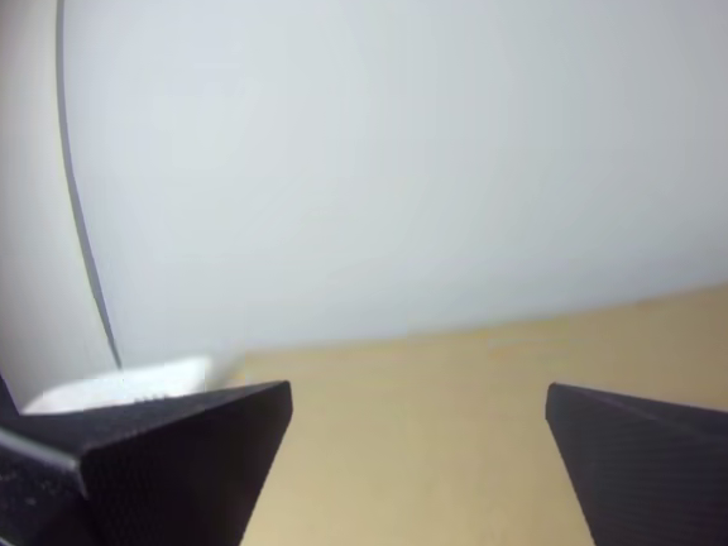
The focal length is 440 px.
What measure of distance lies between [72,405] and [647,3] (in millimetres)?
1167

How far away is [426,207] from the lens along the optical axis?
65.0 centimetres

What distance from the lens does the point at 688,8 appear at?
19.59 inches

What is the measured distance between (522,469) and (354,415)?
0.636ft

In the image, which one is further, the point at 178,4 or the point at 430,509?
the point at 178,4

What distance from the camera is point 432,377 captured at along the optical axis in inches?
19.41

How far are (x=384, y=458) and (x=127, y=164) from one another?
2.227 feet

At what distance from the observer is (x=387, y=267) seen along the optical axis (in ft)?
2.230

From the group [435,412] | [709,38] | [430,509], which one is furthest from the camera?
[709,38]

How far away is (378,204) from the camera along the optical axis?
0.659 m

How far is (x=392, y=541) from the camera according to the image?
0.265 metres

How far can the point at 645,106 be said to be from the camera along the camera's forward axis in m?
0.560

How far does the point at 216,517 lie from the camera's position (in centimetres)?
7.1

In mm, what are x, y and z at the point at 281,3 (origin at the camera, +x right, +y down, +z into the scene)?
(-147, -437, 605)

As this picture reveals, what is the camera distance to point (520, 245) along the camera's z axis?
64.5 centimetres

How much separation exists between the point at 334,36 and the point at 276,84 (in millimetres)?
118

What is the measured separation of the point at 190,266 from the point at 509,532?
660 millimetres

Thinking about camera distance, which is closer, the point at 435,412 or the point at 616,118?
the point at 435,412

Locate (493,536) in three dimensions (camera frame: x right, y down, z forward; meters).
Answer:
(0.084, 0.180, 0.248)

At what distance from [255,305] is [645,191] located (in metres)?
0.680

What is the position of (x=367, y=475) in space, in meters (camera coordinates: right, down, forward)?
(-0.001, 0.172, 0.343)

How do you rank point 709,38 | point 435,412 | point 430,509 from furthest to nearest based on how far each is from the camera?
point 709,38 > point 435,412 > point 430,509
